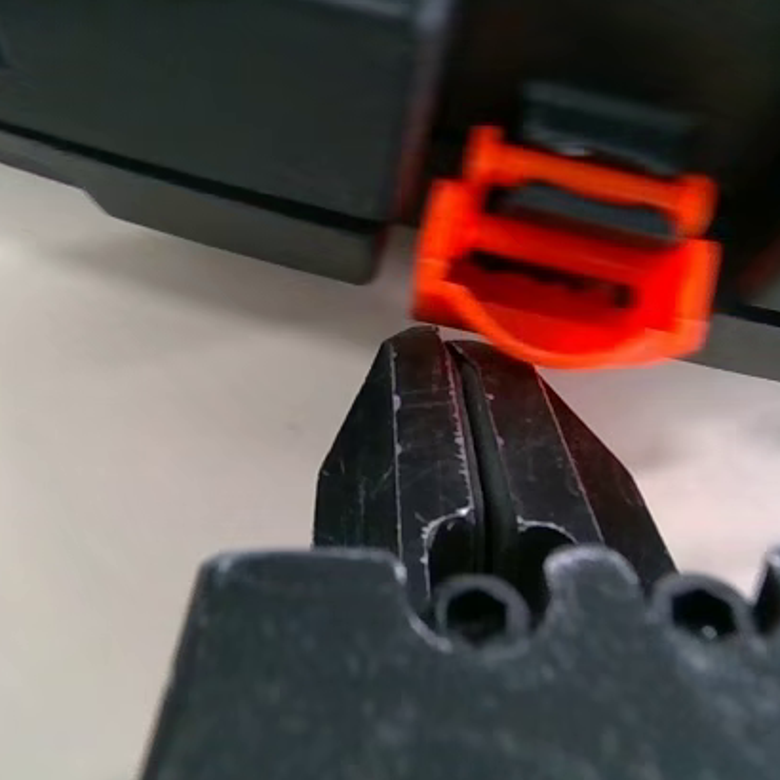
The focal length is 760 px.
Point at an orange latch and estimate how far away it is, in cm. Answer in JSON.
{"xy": [564, 295], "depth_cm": 7.8}
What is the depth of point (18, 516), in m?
0.099
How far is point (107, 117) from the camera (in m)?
0.074
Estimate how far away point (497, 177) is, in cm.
7.1
